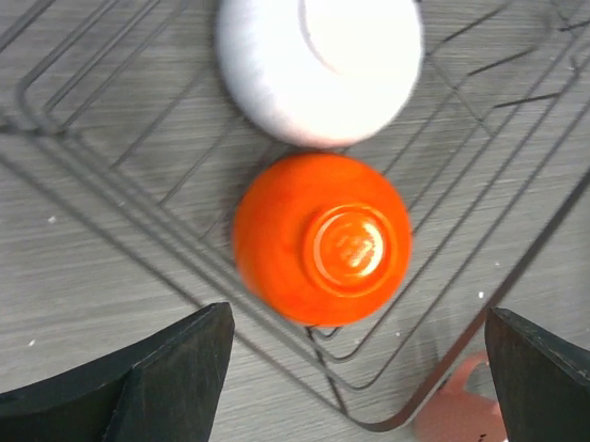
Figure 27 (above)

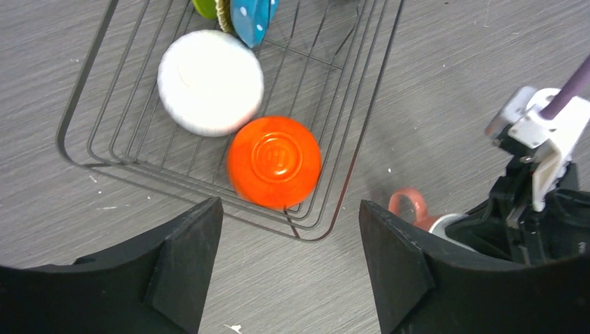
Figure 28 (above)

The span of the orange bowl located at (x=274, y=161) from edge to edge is 4.0in.
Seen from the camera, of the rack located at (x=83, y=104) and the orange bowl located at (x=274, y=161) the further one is the rack.
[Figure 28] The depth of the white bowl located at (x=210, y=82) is 11.5in.
